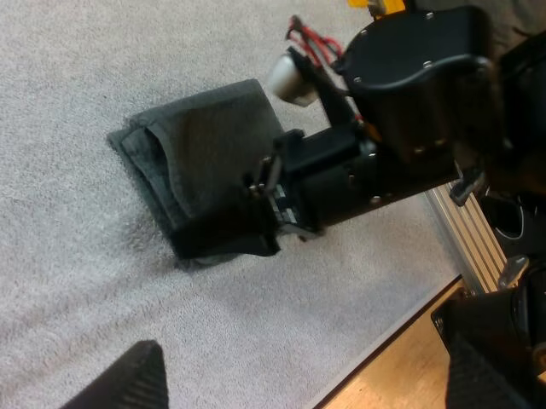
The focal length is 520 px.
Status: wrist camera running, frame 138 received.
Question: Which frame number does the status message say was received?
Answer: Frame 138

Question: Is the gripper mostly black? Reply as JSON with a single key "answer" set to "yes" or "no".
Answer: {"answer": "yes"}

Question: Measure how far the towel seen at (204, 162) and the spot at pixel (22, 136) are from each other. Report lengths in meters.
Answer: about 0.138 m

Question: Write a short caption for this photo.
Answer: A robot gripper reaches over a folded dark cloth on a pale fabric surface.

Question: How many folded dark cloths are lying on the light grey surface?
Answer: One

